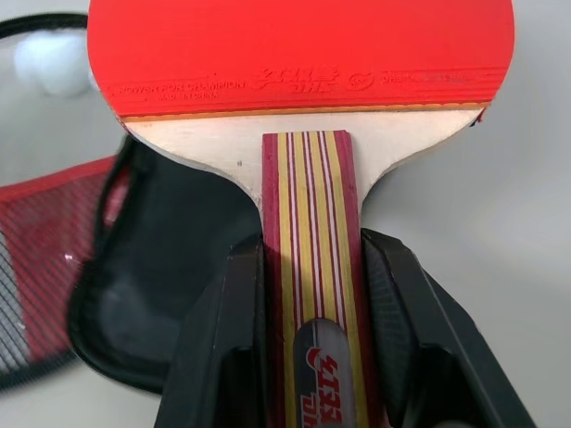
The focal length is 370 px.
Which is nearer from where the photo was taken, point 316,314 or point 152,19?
point 316,314

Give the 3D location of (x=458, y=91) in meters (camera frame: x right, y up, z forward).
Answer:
(0.052, 0.037, 0.110)

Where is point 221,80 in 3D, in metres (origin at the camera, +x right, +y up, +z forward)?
(-0.020, 0.041, 0.112)

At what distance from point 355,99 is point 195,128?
1.93 inches

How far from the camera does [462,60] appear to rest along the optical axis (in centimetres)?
11.2

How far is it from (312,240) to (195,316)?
3.1 centimetres

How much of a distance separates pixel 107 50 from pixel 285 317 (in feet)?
0.33

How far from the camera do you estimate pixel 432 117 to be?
4.25 inches

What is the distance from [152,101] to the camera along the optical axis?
0.11 m

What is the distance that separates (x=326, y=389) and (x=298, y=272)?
0.077 feet

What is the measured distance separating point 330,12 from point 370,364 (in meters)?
0.10

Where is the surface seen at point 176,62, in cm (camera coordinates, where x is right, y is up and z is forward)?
(-3.4, 4.8, 11.3)

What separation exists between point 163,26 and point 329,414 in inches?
4.68

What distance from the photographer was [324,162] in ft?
0.31

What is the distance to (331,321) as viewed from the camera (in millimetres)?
75

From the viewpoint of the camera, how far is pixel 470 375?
57mm

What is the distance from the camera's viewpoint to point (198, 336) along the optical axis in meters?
0.06

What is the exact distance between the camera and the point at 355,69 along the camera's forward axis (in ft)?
0.37

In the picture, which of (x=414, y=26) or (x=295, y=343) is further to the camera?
(x=414, y=26)

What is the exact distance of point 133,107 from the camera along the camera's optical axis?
0.11 m

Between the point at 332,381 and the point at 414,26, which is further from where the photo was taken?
the point at 414,26
